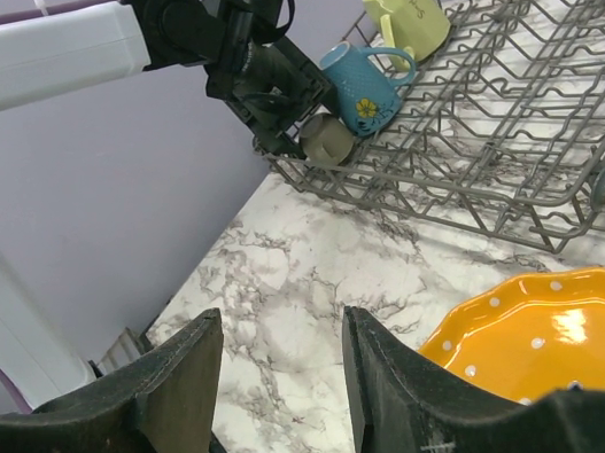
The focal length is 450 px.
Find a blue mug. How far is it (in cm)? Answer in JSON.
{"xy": [371, 102], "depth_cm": 58.4}
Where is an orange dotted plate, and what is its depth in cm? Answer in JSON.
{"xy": [542, 333], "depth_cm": 29.4}
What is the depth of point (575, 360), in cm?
27.1
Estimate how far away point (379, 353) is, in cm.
10.2
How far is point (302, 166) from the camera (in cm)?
69.2
